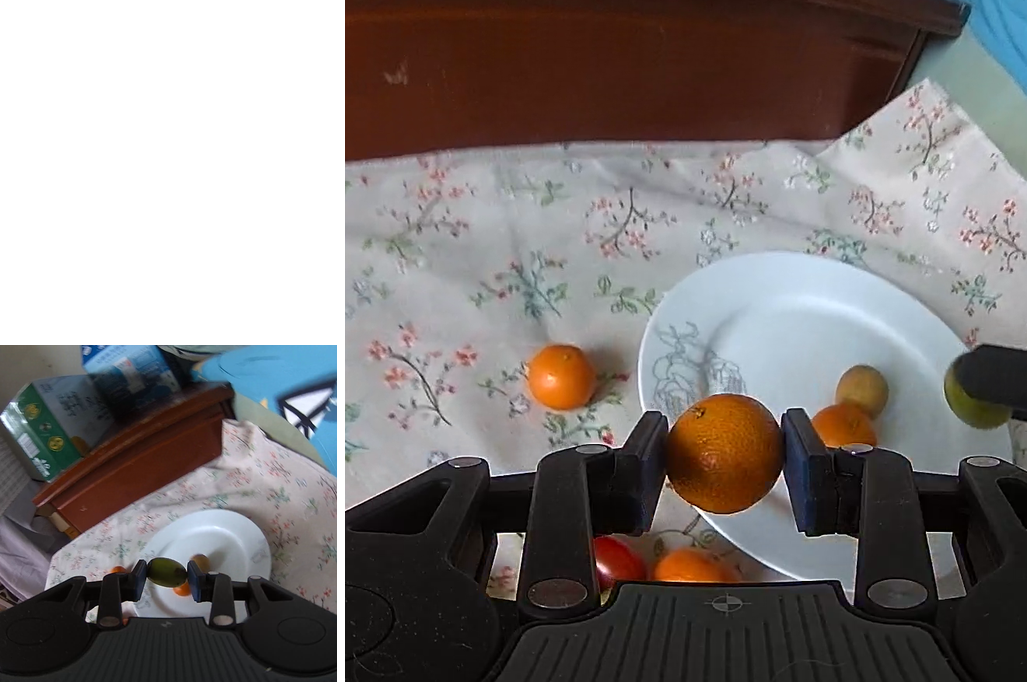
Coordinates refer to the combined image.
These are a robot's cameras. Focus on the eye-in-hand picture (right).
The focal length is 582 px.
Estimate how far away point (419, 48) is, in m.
0.267
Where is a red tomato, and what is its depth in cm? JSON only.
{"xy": [617, 559], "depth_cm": 19.1}
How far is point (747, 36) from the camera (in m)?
0.356
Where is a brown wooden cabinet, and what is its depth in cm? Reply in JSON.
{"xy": [586, 58], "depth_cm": 32.2}
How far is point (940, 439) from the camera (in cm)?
29.0
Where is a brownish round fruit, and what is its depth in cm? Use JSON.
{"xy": [862, 390], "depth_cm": 27.2}
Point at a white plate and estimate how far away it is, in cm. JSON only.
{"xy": [790, 324], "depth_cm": 32.2}
